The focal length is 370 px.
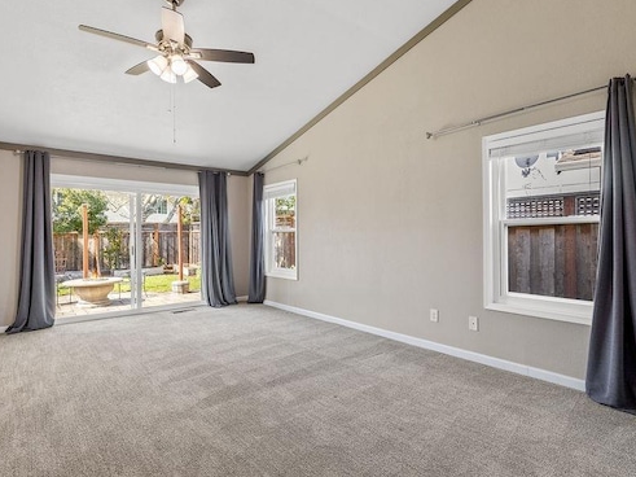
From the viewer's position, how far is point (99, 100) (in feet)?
13.3

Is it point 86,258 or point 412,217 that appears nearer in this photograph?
point 412,217

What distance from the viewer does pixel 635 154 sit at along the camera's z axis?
8.00 feet

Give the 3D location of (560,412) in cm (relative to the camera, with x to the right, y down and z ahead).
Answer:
(159, 114, 244)

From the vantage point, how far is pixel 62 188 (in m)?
5.15

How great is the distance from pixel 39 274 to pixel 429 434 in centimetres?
491

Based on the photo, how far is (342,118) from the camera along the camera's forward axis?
4761 mm

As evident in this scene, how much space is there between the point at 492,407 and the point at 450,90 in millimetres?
2792

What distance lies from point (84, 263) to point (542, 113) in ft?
19.4

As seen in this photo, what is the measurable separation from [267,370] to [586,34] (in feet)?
12.0

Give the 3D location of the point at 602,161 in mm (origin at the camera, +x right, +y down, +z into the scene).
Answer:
(2067, -560, 2691)

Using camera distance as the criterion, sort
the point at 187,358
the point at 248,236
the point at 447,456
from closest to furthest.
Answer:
the point at 447,456
the point at 187,358
the point at 248,236

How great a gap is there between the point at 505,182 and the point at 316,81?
2.38 meters

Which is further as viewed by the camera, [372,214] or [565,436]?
[372,214]

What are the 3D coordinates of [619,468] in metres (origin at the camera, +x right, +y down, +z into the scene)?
(1.51, 1.15, 1.87)

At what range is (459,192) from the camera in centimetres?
351

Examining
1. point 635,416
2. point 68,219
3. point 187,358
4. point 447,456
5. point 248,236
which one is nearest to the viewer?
point 447,456

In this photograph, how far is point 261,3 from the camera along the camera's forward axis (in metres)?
3.10

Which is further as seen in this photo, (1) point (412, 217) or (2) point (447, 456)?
(1) point (412, 217)

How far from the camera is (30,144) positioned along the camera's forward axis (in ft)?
15.6

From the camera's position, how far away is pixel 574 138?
2835 mm

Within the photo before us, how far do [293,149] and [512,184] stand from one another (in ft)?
10.8

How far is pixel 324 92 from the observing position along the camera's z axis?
4.57 m
